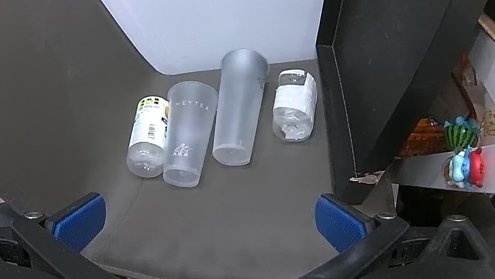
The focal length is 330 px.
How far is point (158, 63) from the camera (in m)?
0.732
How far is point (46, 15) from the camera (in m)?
0.454
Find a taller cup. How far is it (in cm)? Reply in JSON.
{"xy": [191, 101], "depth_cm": 51.7}
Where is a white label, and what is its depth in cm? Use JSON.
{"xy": [152, 109], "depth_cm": 53.5}
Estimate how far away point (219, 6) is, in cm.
61.0
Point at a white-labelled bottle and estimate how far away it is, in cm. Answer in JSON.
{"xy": [147, 140], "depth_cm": 49.0}
